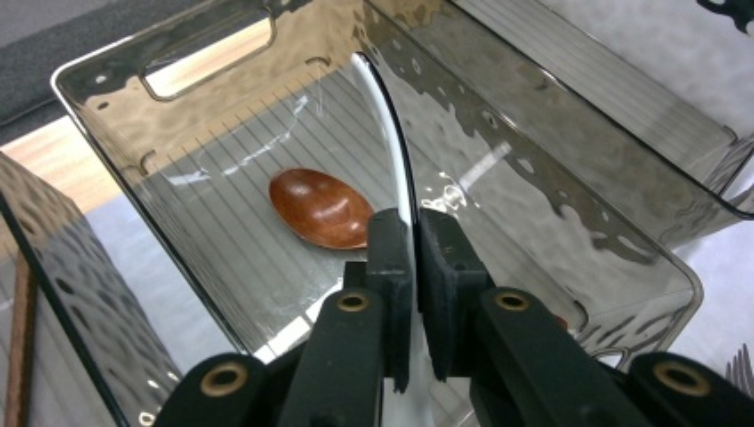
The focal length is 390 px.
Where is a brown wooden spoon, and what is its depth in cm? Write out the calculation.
Location: (320, 207)
Edges: (309, 241), (329, 175)
Size in pixels = √((329 − 309)² + (241 − 175)²) = 69 px
Real size ≈ 4.1 cm
Distance = focal length × real size / size in pixels = 390 × 4.1 / 69 = 23.2 cm
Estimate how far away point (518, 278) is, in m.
0.226
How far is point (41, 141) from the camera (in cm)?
24.3
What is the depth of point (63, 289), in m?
0.144
